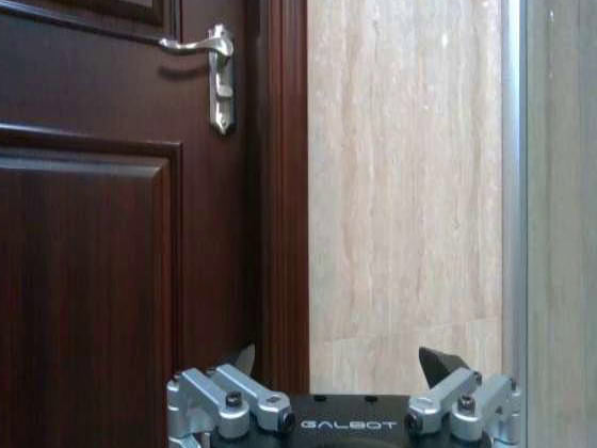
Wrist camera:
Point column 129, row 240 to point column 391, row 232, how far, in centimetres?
47.1 centimetres
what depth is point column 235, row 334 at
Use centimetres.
64.1 centimetres
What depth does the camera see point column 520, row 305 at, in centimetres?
73.2 centimetres
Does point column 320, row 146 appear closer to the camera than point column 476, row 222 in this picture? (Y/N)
Y
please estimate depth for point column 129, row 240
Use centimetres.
61.0 centimetres
